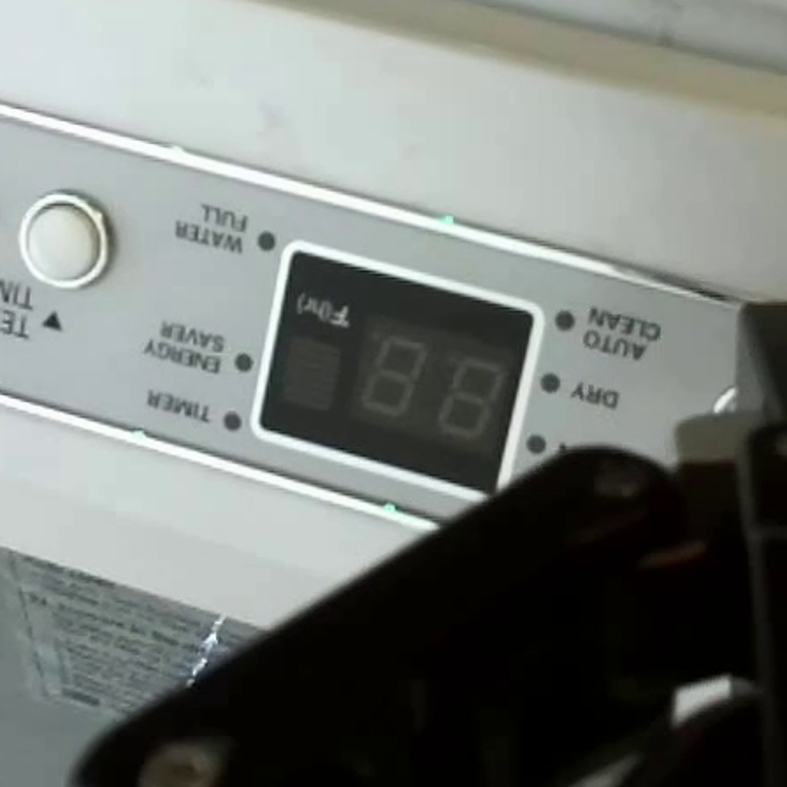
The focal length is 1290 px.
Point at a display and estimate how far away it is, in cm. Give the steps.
Location: (397, 353)
Endpoints: (271, 341), (519, 403)
Size in the image = sqrt((519 - 271)**2 + (403 - 341)**2) = 256 px
Physical size ~ 4.1 cm
Distance from the camera = focal length * physical size / size in the image = 1290 * 4.1 / 256 = 20.7 cm
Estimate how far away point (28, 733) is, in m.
0.291
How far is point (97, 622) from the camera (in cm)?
25.7
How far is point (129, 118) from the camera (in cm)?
20.4
